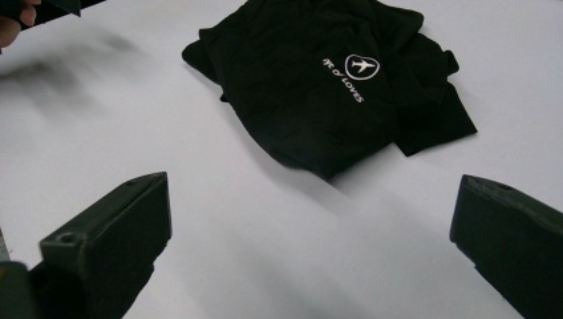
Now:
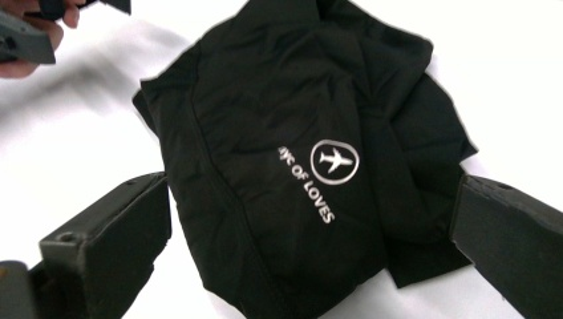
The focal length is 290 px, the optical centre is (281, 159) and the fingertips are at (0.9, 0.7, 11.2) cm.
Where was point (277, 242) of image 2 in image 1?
[322, 115]
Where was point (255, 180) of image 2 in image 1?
[304, 80]
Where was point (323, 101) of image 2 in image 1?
[350, 35]
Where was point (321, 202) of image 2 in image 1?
[354, 90]
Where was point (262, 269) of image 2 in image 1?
[314, 129]
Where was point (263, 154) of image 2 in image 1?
[310, 63]
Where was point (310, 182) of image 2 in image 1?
[345, 78]
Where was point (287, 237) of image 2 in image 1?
[330, 111]
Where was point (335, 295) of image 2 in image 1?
[365, 148]
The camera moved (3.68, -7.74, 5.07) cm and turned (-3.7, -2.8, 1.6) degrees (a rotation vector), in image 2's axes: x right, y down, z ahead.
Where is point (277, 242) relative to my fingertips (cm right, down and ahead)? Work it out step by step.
Match in image 1: (322, 115)
Lens distortion: small
Corrected for the turn = (322, 115) rotated by (3.7, 2.8, -1.6) degrees = (336, 94)
Disparity in y = 94 - 242 = -148 px
Pixels from centre = 94 - 159 = -65 px
Depth = (focal length * move down - pixels from centre * move ahead) / disparity = (290 * (-7.74) - (-65) * 5.07) / (-148) = (-2244.6 - (-329.55)) / (-148) = -1915.05 / (-148) = 12.9 cm
Right of the camera = (x - centre x) * depth / focal length = (277 - 281) * 12.9 / 290 = -0.2 cm
Down from the camera = (y - centre y) * depth / focal length = (242 - 159) * 12.9 / 290 = 3.7 cm
Offset = (right, down, depth) - fingertips = (-0.2, 3.7, 12.9) - (0.9, 0.7, 11.2) = (-1.1, 3.0, 1.7) cm
Between the fingers? no
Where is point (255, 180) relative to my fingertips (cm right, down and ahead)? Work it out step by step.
Match in image 1: (304, 80)
Lens distortion: small
Corrected for the turn = (304, 80) rotated by (3.7, 2.8, -1.6) degrees = (316, 58)
Disparity in y = 58 - 180 = -122 px
Pixels from centre = 58 - 159 = -101 px
Depth = (focal length * move down - pixels from centre * move ahead) / disparity = (290 * (-7.74) - (-101) * 5.07) / (-122) = (-2244.6 - (-512.07)) / (-122) = -1732.53 / (-122) = 14.2 cm
Right of the camera = (x - centre x) * depth / focal length = (255 - 281) * 14.2 / 290 = -1.3 cm
Down from the camera = (y - centre y) * depth / focal length = (180 - 159) * 14.2 / 290 = 1.0 cm
Offset = (right, down, depth) - fingertips = (-1.3, 1.0, 14.2) - (0.9, 0.7, 11.2) = (-2.2, 0.3, 3.0) cm
Between the fingers? no
